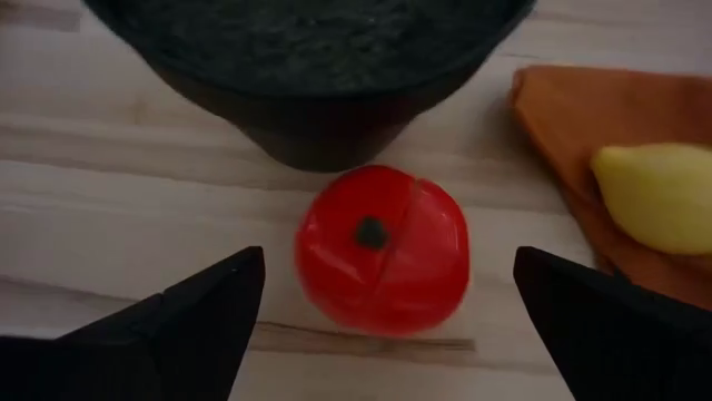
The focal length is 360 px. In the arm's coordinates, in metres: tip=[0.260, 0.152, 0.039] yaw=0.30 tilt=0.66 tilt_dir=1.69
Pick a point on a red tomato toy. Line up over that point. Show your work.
Red tomato toy: pixel (382, 250)
Going straight down, the gripper lands at: (391, 267)
Error right in the picture ~ -0.004 m
Error up in the picture ~ 0.004 m
Picture right, in the arm's axes = (cos(yaw), sin(yaw)) = (cos(0.30), sin(0.30)) = (0.955, 0.296)
Picture up, in the arm's axes = (-sin(yaw), cos(yaw)) = (-0.296, 0.955)
Move = error right * picture right + error up * picture up = -0.004 * (0.955, 0.296) + 0.004 * (-0.296, 0.955) = (-0.005, 0.003) m
New position = tip + move = (0.260, 0.152) + (-0.005, 0.003) = (0.255, 0.155) m
Length of the move = sqrt((-0.005)**2 + 0.003**2) = 0.006 m
Lined up before the move (within 0.02 m)? 0.006 < 0.02, so yes
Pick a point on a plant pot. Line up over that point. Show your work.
Plant pot: pixel (312, 67)
Going straight down, the gripper lands at: (391, 267)
Error right in the picture ~ -0.026 m
Error up in the picture ~ 0.044 m
Picture right, in the arm's axes = (cos(yaw), sin(yaw)) = (cos(0.30), sin(0.30)) = (0.955, 0.296)
Picture up, in the arm's axes = (-sin(yaw), cos(yaw)) = (-0.296, 0.955)
Move = error right * picture right + error up * picture up = -0.026 * (0.955, 0.296) + 0.044 * (-0.296, 0.955) = (-0.038, 0.034) m
New position = tip + move = (0.260, 0.152) + (-0.038, 0.034) = (0.222, 0.186) m
Length of the move = sqrt((-0.038)**2 + 0.034**2) = 0.051 m
Lined up before the move (within 0.02 m)? 0.051 >= 0.02, so no
